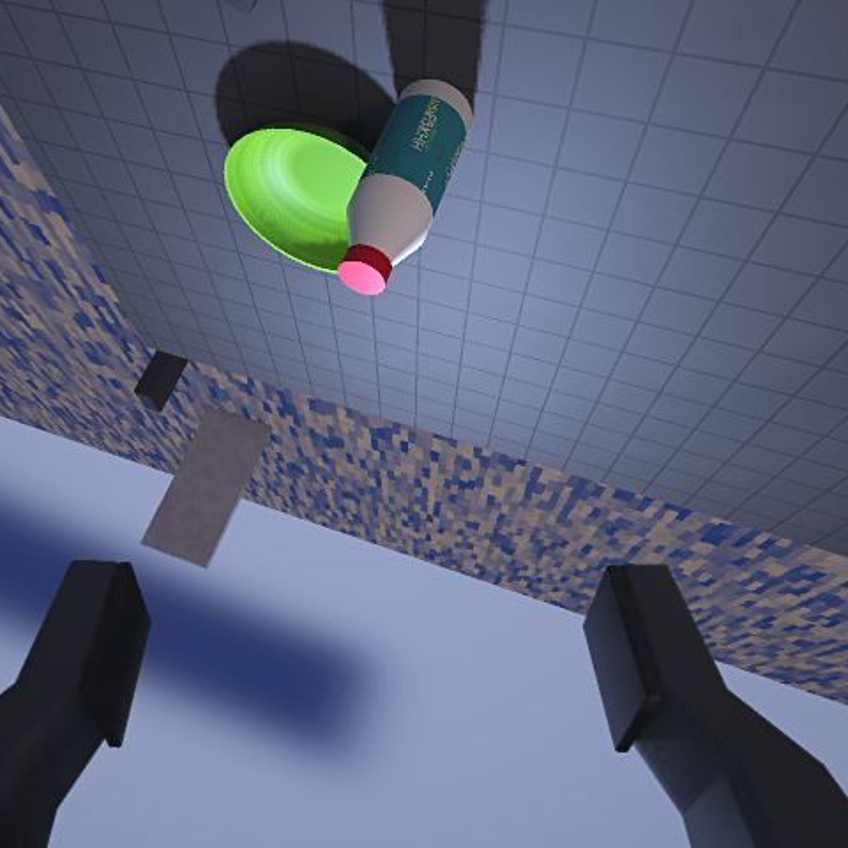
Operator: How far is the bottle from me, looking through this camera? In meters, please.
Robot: 0.43
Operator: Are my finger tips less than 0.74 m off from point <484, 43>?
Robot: Yes.
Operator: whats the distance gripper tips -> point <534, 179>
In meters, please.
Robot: 0.44
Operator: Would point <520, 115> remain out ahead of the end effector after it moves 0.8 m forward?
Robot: No.
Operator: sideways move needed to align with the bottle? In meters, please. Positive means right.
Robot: 0.03
